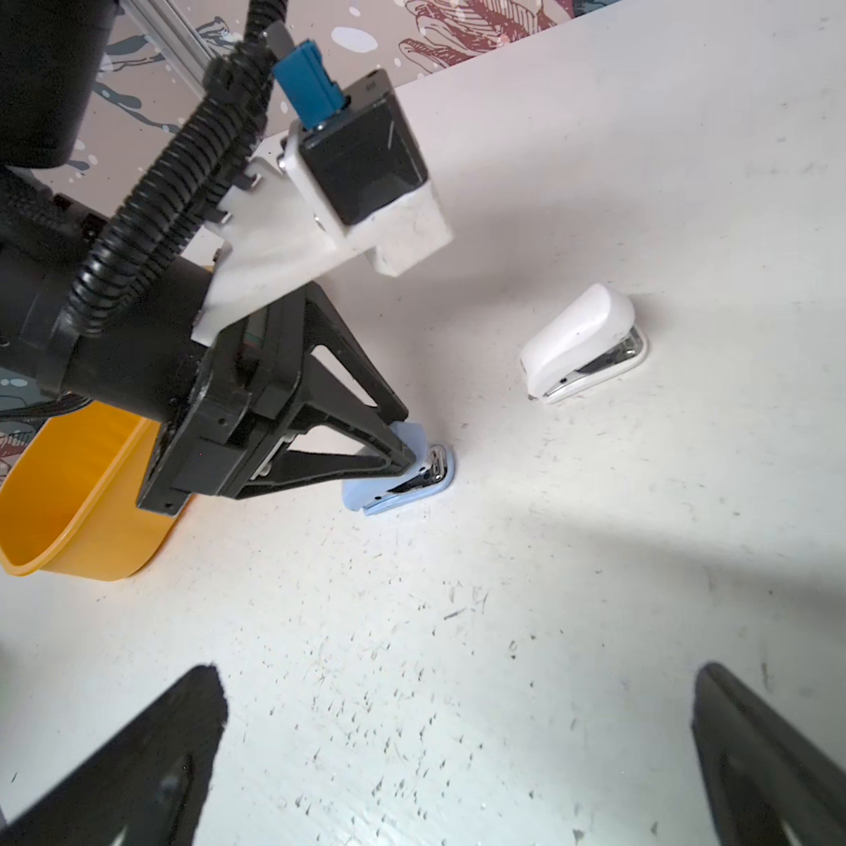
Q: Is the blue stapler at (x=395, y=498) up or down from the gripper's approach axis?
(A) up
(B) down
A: B
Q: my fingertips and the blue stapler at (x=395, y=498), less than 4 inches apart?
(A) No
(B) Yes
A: A
